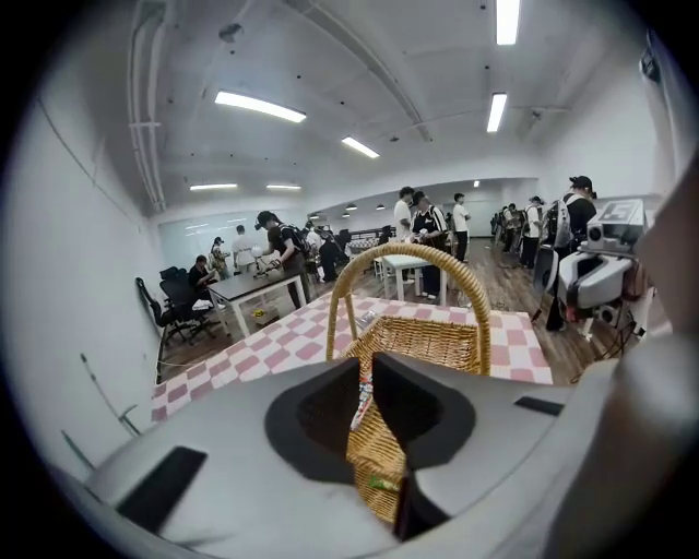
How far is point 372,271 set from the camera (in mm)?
4340

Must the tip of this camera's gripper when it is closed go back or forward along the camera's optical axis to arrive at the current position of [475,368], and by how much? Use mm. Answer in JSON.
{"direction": "forward", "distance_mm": 28}

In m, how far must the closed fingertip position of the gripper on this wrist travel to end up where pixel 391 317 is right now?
0.156

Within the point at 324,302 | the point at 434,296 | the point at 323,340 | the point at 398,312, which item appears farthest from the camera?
the point at 434,296

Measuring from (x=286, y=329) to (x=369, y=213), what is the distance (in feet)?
17.025

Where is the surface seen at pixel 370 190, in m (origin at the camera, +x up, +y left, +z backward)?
(2.521, -0.262, -4.667)

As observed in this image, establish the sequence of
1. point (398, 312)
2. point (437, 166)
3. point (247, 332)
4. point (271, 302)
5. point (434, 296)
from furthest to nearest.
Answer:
point (437, 166), point (271, 302), point (434, 296), point (247, 332), point (398, 312)

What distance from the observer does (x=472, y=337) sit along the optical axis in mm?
187

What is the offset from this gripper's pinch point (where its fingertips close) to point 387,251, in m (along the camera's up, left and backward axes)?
(0.070, -0.011, -0.011)

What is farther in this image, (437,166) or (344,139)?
(437,166)

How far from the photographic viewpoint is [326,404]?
6.7 cm

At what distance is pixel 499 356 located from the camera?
34.7 cm

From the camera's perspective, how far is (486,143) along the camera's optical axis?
2.871 metres

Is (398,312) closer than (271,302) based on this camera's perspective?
Yes

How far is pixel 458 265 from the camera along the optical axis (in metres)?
0.096

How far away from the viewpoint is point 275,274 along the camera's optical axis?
5.772 ft

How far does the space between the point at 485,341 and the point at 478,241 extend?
245.57 inches

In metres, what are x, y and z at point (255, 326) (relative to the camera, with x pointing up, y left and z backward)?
(-0.760, 1.518, -2.033)

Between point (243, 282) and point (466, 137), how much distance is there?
554.3 cm

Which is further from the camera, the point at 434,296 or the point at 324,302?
the point at 434,296

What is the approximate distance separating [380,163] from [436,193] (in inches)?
77.65

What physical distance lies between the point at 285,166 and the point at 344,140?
320.7 cm

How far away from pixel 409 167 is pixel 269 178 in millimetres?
4292

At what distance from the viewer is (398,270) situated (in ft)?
5.170

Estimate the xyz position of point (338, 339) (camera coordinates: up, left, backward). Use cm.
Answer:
(-23.4, 8.6, -56.0)

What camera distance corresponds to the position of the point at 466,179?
3.498 m

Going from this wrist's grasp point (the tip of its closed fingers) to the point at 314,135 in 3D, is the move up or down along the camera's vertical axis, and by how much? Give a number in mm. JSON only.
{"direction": "up", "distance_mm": 3406}
